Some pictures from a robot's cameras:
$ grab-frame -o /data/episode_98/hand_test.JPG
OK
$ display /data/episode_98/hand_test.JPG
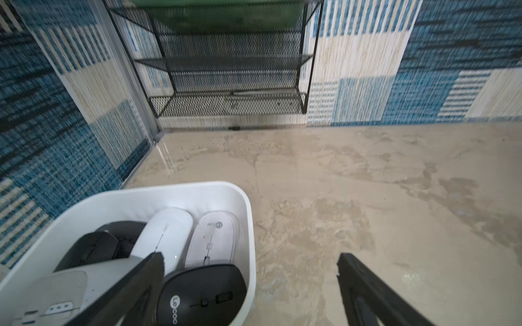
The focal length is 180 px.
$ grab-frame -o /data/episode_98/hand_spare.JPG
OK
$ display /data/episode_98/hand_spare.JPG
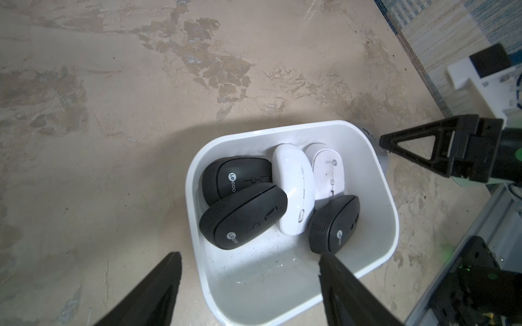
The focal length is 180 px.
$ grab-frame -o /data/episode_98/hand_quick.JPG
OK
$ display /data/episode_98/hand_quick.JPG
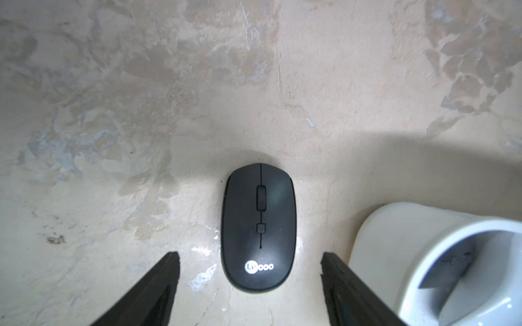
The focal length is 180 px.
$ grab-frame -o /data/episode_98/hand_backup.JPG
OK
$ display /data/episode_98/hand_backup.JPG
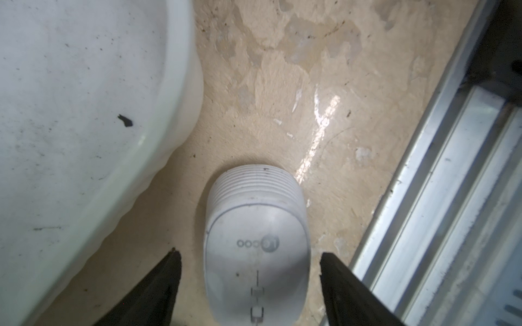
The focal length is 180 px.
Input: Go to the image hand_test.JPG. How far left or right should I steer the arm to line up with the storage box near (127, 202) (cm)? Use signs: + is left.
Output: 17.9
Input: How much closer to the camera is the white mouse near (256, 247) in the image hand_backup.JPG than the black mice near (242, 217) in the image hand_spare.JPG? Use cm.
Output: 9.3
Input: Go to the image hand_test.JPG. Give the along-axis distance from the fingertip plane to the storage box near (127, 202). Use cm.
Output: 14.3
